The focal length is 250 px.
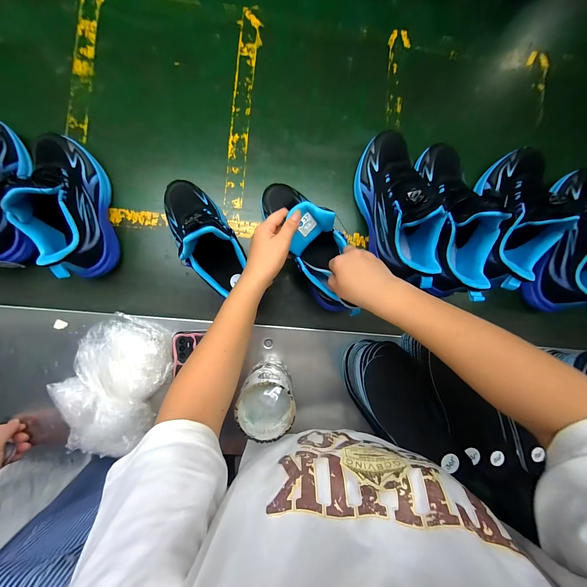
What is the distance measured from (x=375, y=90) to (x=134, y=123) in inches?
19.12

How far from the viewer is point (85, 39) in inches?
19.14

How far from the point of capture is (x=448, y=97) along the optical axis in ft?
1.723

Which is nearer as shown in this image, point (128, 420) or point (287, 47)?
point (128, 420)

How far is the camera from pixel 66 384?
42.1cm

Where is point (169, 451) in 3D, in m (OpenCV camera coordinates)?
(-0.112, 0.143, 0.227)

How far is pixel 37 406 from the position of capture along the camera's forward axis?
44.6 centimetres

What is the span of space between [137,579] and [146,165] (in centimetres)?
56.6

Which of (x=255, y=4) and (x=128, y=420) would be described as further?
(x=255, y=4)

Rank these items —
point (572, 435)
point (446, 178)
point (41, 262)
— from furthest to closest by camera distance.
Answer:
point (446, 178)
point (41, 262)
point (572, 435)

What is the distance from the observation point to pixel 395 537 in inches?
7.05

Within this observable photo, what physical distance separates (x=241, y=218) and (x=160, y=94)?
0.964ft

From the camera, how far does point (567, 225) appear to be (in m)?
0.391

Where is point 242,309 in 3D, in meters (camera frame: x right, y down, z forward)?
(-0.061, 0.019, 0.300)

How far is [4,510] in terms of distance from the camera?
0.662 metres

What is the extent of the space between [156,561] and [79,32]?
821 mm

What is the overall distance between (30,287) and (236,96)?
1.750 feet

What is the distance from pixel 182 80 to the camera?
0.495 m

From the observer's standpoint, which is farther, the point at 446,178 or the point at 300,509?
the point at 446,178

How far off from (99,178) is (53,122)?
0.165 metres

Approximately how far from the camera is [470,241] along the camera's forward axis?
449 mm

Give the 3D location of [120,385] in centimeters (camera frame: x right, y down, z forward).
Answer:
(-26.7, 14.2, 38.6)

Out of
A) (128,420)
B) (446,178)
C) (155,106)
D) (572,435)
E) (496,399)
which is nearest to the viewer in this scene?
(572,435)
